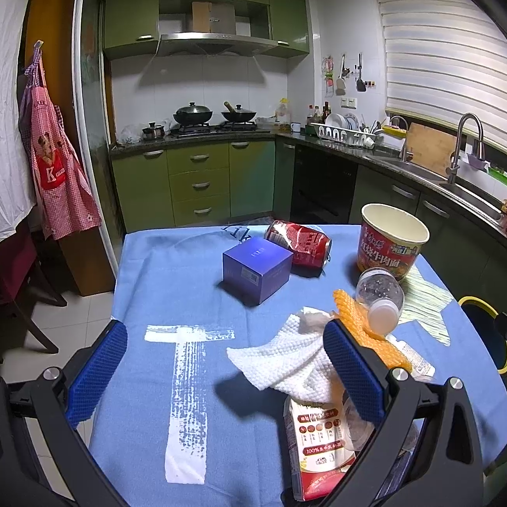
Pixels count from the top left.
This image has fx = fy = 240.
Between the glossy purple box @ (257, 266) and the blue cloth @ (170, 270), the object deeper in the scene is the blue cloth.
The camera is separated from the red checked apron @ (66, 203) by 0.952 metres.
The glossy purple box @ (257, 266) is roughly 0.093 metres across.
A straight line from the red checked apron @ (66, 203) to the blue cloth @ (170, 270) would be 0.889 metres long.
